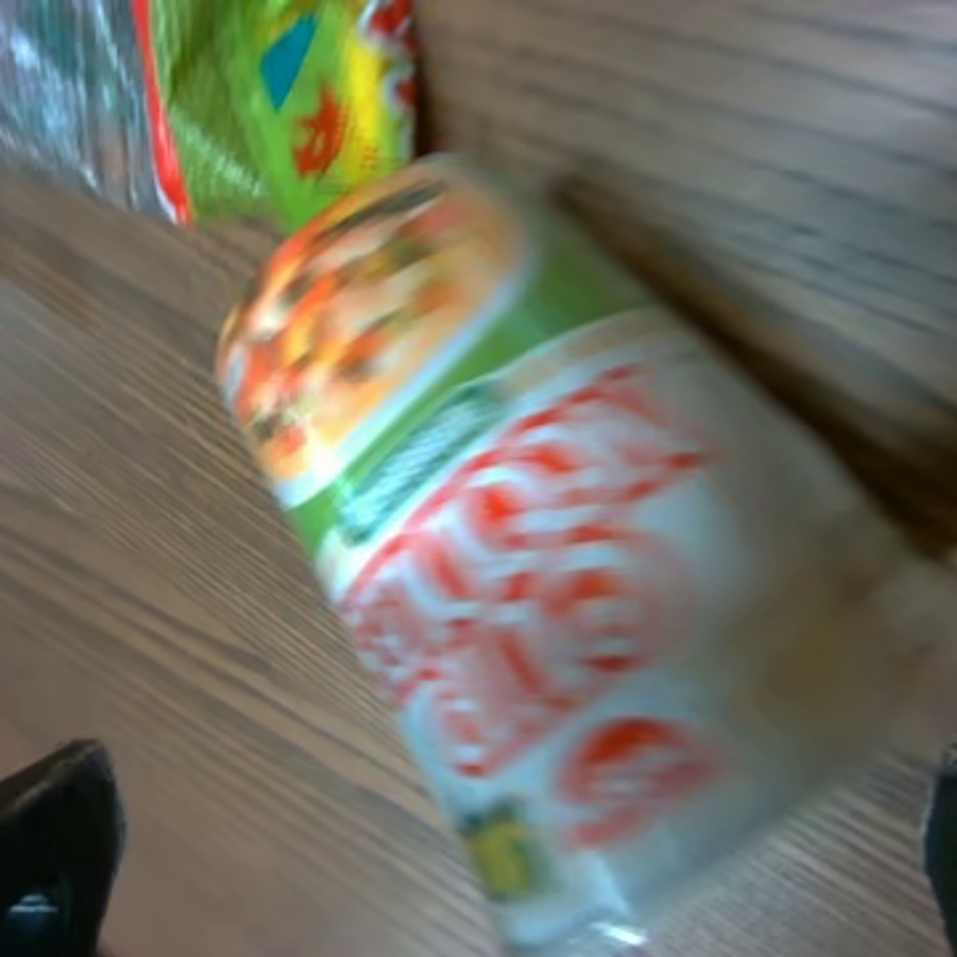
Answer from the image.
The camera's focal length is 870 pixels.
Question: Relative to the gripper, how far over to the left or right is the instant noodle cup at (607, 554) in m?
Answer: 0.012 meters to the right

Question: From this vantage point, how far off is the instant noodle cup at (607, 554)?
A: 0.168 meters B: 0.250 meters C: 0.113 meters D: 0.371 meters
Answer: C: 0.113 meters

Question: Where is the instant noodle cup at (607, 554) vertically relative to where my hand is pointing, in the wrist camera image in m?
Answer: 0.015 meters up

